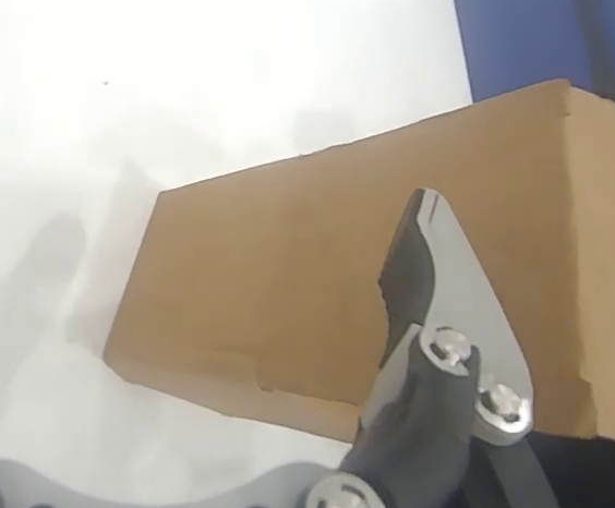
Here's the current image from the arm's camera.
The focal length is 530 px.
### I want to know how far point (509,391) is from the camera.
3.7 inches

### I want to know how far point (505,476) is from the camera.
3.5 inches

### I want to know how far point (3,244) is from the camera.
6.7 inches

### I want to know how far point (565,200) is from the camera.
5.6 inches

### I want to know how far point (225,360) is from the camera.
6.6 inches

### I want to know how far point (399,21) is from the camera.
18.0 inches

